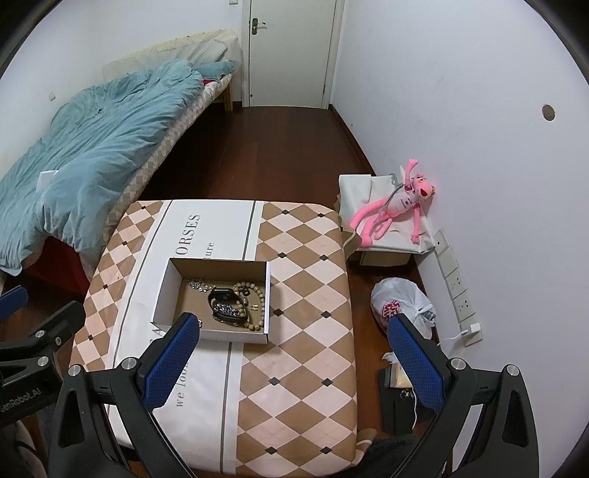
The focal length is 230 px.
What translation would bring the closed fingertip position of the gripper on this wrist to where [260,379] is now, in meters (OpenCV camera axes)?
(-0.052, 0.168, 0.186)

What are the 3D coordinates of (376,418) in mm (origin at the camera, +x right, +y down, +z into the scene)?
(298, 603, 609)

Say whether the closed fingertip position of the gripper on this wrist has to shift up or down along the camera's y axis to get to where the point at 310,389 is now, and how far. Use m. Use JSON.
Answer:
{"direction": "down", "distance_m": 0.184}

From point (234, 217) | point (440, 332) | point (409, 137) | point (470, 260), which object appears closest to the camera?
point (234, 217)

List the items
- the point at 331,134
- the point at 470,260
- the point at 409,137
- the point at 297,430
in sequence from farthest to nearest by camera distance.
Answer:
the point at 331,134, the point at 409,137, the point at 470,260, the point at 297,430

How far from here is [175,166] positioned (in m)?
1.36

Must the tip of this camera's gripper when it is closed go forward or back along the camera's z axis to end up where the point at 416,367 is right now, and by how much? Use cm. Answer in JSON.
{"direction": "back", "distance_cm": 5.5}

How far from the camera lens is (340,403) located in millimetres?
297

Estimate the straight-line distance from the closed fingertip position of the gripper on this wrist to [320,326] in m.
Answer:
0.27

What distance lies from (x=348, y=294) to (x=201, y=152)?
154.1 centimetres

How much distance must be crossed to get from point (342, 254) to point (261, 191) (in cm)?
90.3

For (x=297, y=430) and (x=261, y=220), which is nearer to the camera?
(x=297, y=430)

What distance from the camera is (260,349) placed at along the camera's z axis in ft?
1.13

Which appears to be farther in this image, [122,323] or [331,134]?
[331,134]

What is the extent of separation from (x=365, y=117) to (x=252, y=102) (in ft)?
4.44

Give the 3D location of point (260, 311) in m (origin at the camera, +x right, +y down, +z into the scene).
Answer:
(-0.057, 0.107, 0.382)

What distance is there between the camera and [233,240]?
46.9 cm

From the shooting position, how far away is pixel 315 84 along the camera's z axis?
6.207 ft

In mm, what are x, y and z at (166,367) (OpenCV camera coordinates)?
(-50, 47, 71)

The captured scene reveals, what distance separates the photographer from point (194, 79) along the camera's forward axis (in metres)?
1.01

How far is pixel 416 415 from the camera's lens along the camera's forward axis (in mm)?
576

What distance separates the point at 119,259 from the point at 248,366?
1.248ft

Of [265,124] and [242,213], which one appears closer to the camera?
[242,213]

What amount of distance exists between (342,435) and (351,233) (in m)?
0.47

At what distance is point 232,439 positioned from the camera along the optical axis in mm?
249

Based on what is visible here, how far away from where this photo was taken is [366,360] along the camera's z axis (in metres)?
0.75

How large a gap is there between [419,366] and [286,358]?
0.994 feet
